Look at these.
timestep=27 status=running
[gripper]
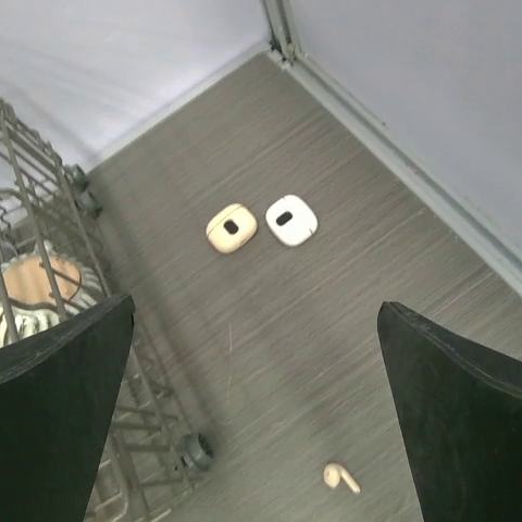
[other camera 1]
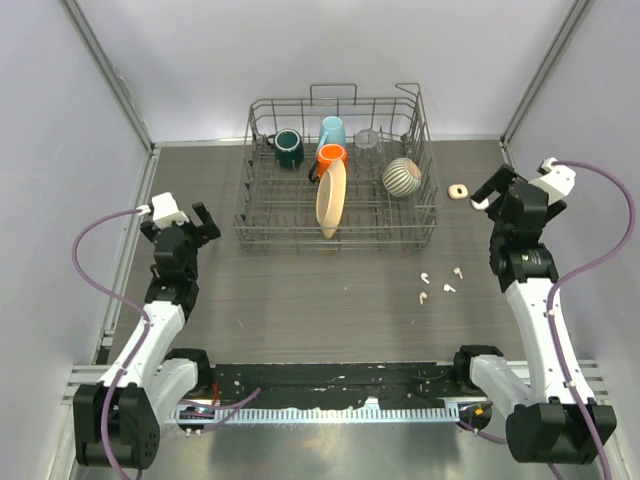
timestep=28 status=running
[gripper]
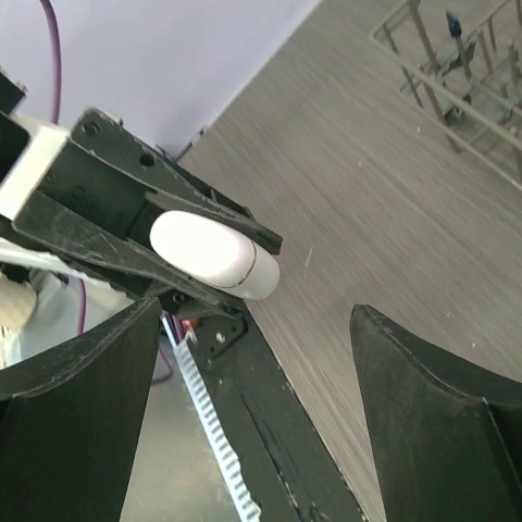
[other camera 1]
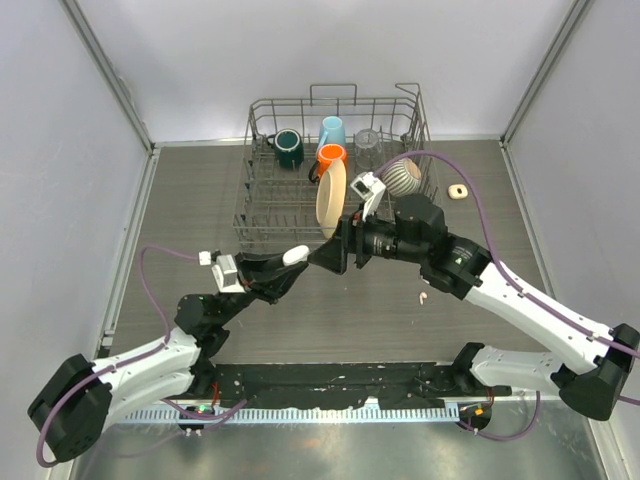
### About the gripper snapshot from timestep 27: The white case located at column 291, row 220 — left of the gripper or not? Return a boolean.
false

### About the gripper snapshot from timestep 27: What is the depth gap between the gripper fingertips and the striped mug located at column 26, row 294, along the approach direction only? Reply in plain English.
Looks like 4.5 inches.

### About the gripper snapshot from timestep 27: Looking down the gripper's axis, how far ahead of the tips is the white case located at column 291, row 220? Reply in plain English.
Estimated 9.0 inches.

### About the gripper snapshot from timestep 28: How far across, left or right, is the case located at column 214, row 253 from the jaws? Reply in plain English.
Should be 0.6 inches to the left.

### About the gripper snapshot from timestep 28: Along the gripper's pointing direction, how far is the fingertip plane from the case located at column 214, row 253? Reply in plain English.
About 0.8 inches.

